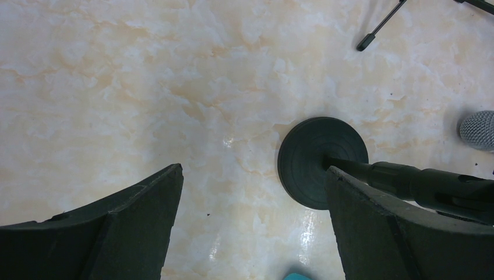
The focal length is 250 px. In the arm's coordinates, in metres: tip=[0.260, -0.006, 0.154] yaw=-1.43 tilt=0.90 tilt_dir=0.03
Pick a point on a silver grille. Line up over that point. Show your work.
Silver grille: at (478, 130)
Spot straight below the gripper: (233, 160)
Error right in the image ≈ 0.293 m
Error up in the image ≈ 0.037 m
Image right, in the arm's axes = (cos(yaw), sin(yaw)) = (cos(-1.43), sin(-1.43)) = (0.140, -0.990)
Image up, in the arm's axes = (-sin(yaw), cos(yaw)) = (0.990, 0.140)
Move = error right * image right + error up * image up = 0.293 * (0.140, -0.990) + 0.037 * (0.990, 0.140) = (0.078, -0.285) m
Goal = tip + move = (0.260, -0.006) + (0.078, -0.285) = (0.338, -0.291) m
Length of the move = sqrt(0.078^2 + (-0.285)^2) = 0.295 m
Already lined up (within 0.02 m)? 0.295 >= 0.02, so no
